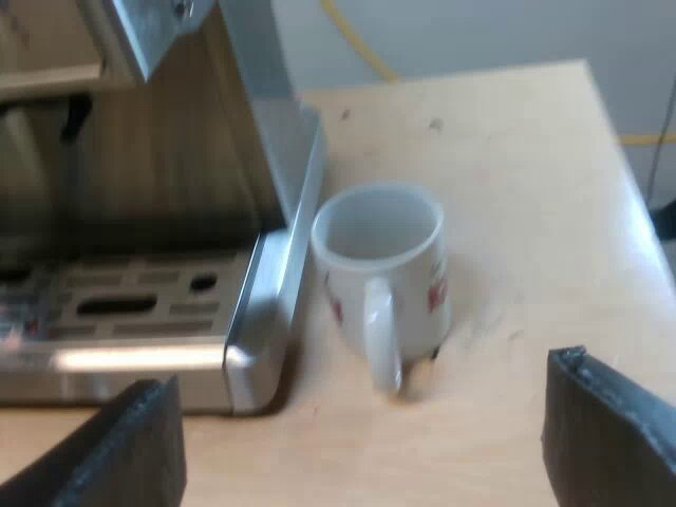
the white mug est. width: 7.6 cm.
true length of the white mug: 13.7 cm.
